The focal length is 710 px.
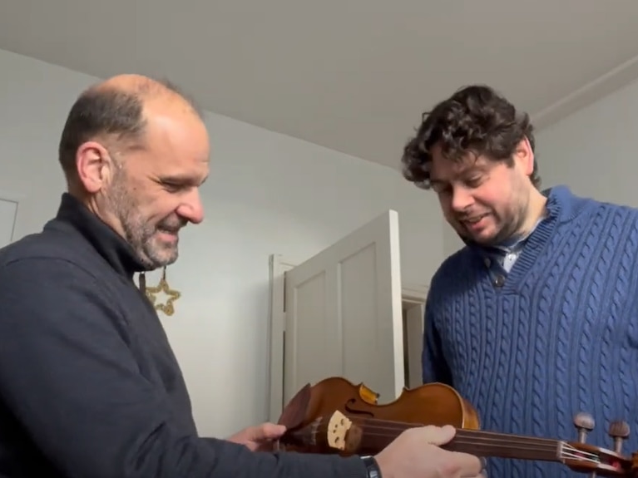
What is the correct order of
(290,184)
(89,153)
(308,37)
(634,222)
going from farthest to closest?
(290,184) > (308,37) > (634,222) > (89,153)

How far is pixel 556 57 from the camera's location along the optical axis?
101 inches

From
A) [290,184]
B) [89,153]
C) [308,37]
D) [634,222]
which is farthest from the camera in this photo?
[290,184]

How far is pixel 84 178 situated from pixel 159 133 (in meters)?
0.13

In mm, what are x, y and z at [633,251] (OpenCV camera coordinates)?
(587, 23, 1326)

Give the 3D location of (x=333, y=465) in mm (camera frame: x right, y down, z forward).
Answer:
(17, 271, 854)

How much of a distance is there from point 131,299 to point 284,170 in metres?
2.07

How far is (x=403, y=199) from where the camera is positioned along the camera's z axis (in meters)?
3.36

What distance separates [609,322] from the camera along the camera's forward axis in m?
1.29

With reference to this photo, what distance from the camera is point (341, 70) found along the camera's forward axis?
8.69 feet

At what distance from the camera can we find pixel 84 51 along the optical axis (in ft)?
8.47

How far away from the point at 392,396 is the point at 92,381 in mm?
1417

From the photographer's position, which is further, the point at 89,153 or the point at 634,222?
the point at 634,222

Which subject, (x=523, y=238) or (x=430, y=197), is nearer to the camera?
(x=523, y=238)

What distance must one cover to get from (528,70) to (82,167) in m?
2.00

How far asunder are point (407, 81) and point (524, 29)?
0.48 meters

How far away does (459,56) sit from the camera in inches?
101

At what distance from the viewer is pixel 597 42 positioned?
2493mm

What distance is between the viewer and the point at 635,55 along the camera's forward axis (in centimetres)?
255

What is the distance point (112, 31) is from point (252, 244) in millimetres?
952

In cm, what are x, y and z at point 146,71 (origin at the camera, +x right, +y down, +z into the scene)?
(-64, -63, 269)

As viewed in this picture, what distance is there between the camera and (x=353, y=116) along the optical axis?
296 centimetres

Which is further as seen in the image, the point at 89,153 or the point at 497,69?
the point at 497,69
